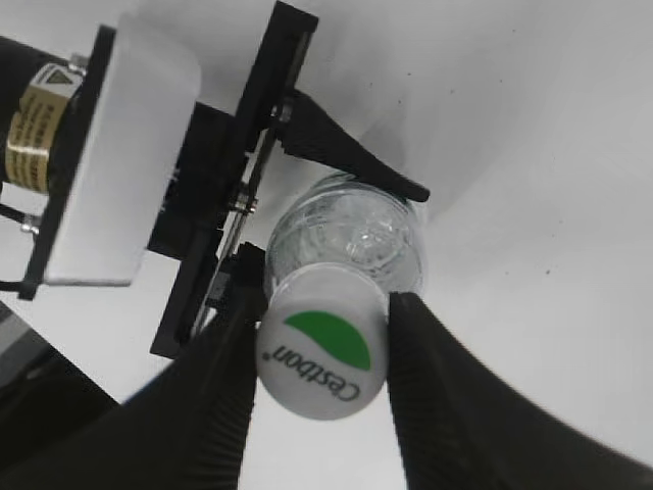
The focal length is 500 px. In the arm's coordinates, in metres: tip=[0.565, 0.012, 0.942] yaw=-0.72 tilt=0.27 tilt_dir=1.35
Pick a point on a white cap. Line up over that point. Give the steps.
White cap: pixel (322, 332)
Spot straight below the gripper: (324, 331)
Gap right in the picture ≈ 0.001 m
Gap up in the picture ≈ 0.003 m
Picture right, in the arm's axes = (cos(yaw), sin(yaw)) = (cos(-0.72), sin(-0.72)) = (0.752, -0.659)
Picture up, in the arm's axes = (-sin(yaw), cos(yaw)) = (0.659, 0.752)
Move = gap right · picture right + gap up · picture up = 0.001 · (0.752, -0.659) + 0.003 · (0.659, 0.752) = (0.003, 0.002) m
Goal = tip + move = (0.565, 0.012) + (0.003, 0.002) = (0.568, 0.014) m
Distance to move = √(0.003² + 0.002²) = 0.004 m
Already lined up (within 0.02 m)? 0.004 < 0.02, so yes
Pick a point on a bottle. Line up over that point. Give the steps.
Bottle: pixel (345, 247)
Spot straight below the gripper: (324, 331)
Gap right in the picture ≈ 0.001 m
Gap up in the picture ≈ 0.009 m
Picture right, in the arm's axes = (cos(yaw), sin(yaw)) = (cos(-0.72), sin(-0.72)) = (0.752, -0.659)
Picture up, in the arm's axes = (-sin(yaw), cos(yaw)) = (0.659, 0.752)
Move = gap right · picture right + gap up · picture up = 0.001 · (0.752, -0.659) + 0.009 · (0.659, 0.752) = (0.007, 0.006) m
Goal = tip + move = (0.565, 0.012) + (0.007, 0.006) = (0.572, 0.018) m
Distance to move = √(0.007² + 0.006²) = 0.009 m
Already lined up (within 0.02 m)? 0.009 < 0.02, so yes
